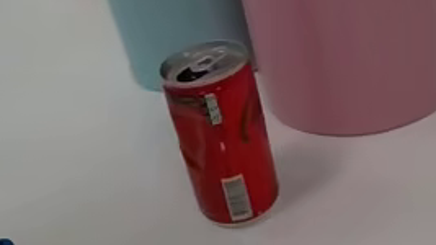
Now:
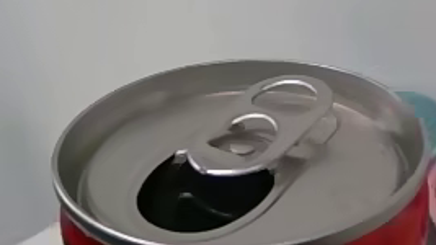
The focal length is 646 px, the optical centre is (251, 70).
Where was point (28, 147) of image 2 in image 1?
out of view
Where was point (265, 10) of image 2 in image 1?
out of view
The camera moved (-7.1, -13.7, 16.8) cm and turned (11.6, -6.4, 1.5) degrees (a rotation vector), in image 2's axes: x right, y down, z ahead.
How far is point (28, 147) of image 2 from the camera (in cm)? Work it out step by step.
In image 1: out of view, so can't triangulate
Depth by eye ≈ 102.3 cm
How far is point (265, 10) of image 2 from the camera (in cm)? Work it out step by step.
In image 1: out of view, so can't triangulate
Depth by eye ≈ 52.0 cm
